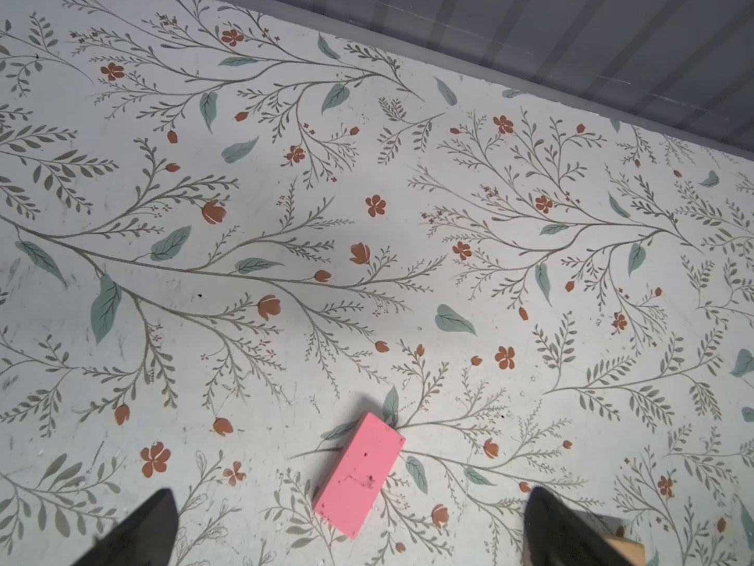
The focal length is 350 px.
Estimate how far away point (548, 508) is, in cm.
8.5
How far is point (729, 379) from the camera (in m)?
0.286
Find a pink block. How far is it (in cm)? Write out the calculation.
Position in the image: (344, 502)
Opposite edges: (338, 463), (382, 487)
Size in the image = sqrt((382 - 338)^2 + (487 - 463)^2) = 50 px
Actual size ≈ 2.9 cm
Distance from the camera = focal length * actual size / size in the image = 350 * 2.9 / 50 = 20.3 cm
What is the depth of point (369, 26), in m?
0.340
